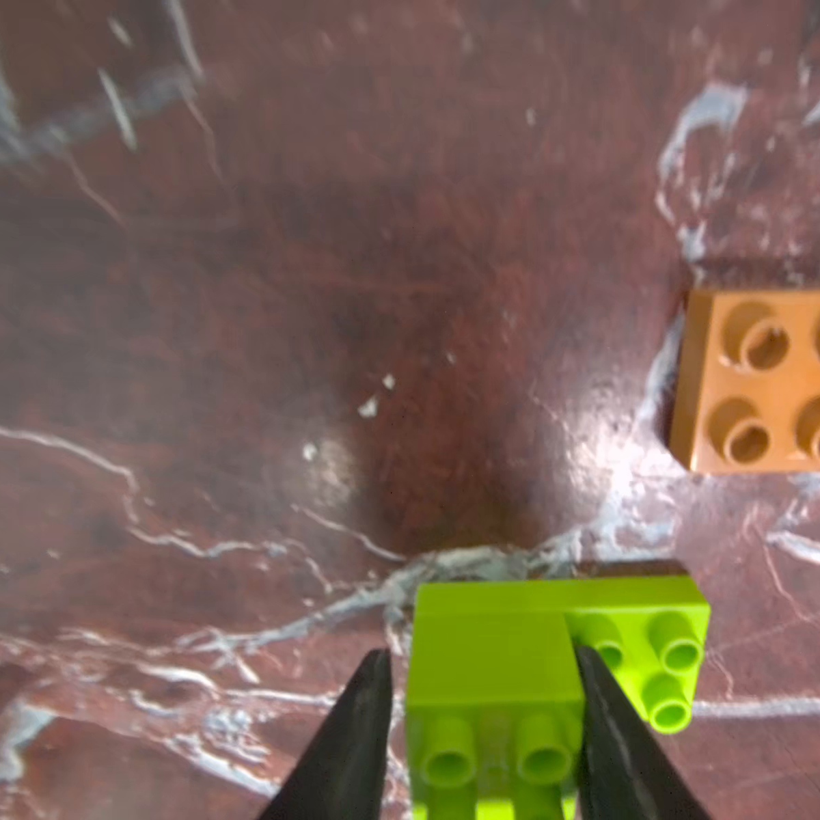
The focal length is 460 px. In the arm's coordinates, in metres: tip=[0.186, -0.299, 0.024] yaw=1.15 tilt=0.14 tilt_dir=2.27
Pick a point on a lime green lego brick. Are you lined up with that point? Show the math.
Lime green lego brick: at (489, 675)
Going straight down, the gripper lands at: (476, 668)
Offset right in the picture ≈ 0.002 m
Offset up in the picture ≈ 0.008 m
Picture right, in the arm's axes = (cos(yaw), sin(yaw)) = (cos(1.15), sin(1.15)) = (0.408, 0.913)
Picture up, in the arm's axes = (-sin(yaw), cos(yaw)) = (-0.913, 0.408)
Move = offset right × picture right + offset up × picture up = 0.002 × (0.408, 0.913) + 0.008 × (-0.913, 0.408) = (-0.006, 0.005) m
Goal = tip + move = (0.186, -0.299) + (-0.006, 0.005) = (0.180, -0.294) m
Distance to move = √((-0.006)² + 0.005²) = 0.008 m
Lined up (within 0.02 m)? 0.008 < 0.02, so yes
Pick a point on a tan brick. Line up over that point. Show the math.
Tan brick: at (774, 383)
Going straight down, the gripper lands at: (476, 668)
Offset right in the picture ≈ 0.053 m
Offset up in the picture ≈ 0.055 m
Picture right, in the arm's axes = (cos(yaw), sin(yaw)) = (cos(1.15), sin(1.15)) = (0.408, 0.913)
Picture up, in the arm's axes = (-sin(yaw), cos(yaw)) = (-0.913, 0.408)
Move = offset right × picture right + offset up × picture up = 0.053 × (0.408, 0.913) + 0.055 × (-0.913, 0.408) = (-0.029, 0.071) m
Goal = tip + move = (0.186, -0.299) + (-0.029, 0.071) = (0.157, -0.228) m
Distance to move = √((-0.029)² + 0.071²) = 0.077 m
Lined up already (within 0.02 m)? 0.077 ≥ 0.02, so no
